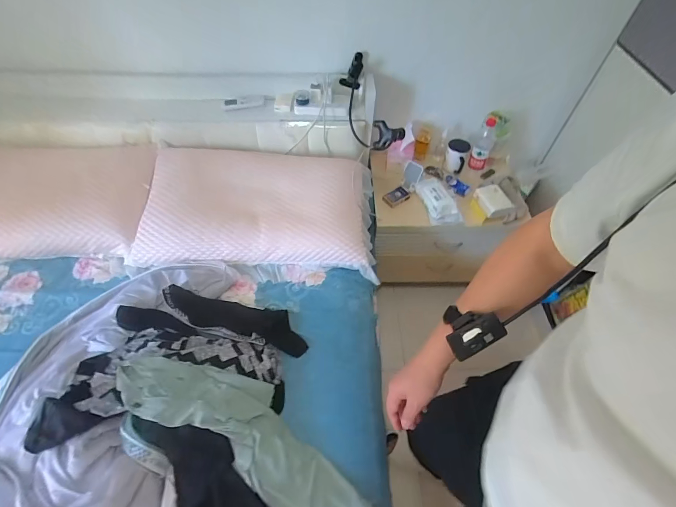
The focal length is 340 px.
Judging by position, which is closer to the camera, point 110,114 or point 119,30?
point 119,30

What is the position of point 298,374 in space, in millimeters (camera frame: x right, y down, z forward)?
(-98, 305, 861)

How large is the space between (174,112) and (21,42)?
476 mm

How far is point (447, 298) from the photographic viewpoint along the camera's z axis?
5.175ft

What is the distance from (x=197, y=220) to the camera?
3.382 ft

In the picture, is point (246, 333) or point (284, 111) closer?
point (246, 333)

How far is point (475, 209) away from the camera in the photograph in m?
1.174

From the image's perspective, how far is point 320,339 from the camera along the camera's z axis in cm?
92.0

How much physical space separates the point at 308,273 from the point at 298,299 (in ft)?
0.301

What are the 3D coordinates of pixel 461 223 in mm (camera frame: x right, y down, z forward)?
(427, -103, 1182)

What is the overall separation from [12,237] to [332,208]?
0.949 meters

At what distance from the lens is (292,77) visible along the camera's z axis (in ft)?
3.591

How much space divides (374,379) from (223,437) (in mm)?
385

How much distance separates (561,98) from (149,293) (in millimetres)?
1445

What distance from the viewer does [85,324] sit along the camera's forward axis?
87.0cm

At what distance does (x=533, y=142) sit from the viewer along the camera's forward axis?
1292 mm

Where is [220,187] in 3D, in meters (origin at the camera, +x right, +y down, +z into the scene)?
(-0.363, -0.204, 1.062)

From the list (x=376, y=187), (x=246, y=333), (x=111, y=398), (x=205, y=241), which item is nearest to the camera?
(x=111, y=398)

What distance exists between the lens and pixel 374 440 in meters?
0.789

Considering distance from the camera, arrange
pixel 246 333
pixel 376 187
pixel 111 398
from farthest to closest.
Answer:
1. pixel 376 187
2. pixel 246 333
3. pixel 111 398

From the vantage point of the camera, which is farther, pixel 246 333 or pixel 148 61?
pixel 148 61

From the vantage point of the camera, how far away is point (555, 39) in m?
0.991

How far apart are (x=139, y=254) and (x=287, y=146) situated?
59.5 cm
